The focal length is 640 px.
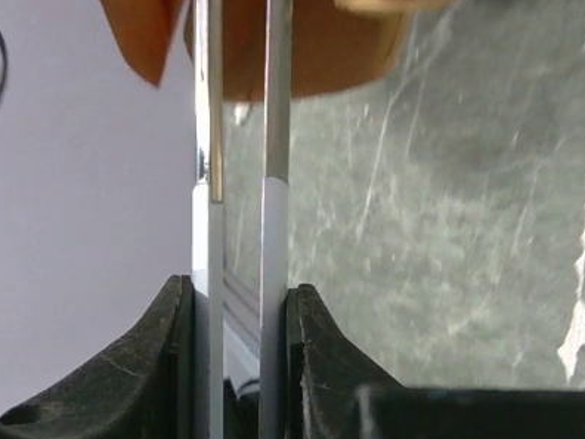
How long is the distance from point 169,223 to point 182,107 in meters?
0.137

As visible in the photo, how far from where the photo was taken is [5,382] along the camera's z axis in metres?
0.712

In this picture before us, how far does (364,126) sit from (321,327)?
1.140 ft

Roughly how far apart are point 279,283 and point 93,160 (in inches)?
24.34

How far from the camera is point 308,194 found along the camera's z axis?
0.540 meters

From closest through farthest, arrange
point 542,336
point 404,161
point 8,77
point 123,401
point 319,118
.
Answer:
point 123,401 < point 542,336 < point 404,161 < point 319,118 < point 8,77

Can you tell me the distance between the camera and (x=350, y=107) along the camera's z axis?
18.14 inches

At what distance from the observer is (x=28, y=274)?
0.698 meters

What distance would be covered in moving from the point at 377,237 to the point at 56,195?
40.3cm

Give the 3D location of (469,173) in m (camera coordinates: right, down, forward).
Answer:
(0.096, -0.025, 0.351)

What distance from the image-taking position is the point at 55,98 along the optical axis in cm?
66.9

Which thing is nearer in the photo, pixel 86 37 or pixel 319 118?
pixel 319 118

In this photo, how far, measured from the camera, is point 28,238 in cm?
68.9

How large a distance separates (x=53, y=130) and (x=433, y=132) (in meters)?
0.454

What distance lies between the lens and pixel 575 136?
0.283 m

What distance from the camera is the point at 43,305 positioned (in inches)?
28.02

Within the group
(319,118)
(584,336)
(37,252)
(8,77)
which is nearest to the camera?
(584,336)

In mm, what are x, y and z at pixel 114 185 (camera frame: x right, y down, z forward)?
(-201, -38, 716)

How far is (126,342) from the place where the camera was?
10.5 cm

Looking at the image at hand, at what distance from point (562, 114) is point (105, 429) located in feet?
0.890

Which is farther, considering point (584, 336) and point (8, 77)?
point (8, 77)

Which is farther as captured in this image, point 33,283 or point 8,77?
point 33,283

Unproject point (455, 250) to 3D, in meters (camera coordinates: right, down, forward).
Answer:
(0.092, 0.017, 0.365)
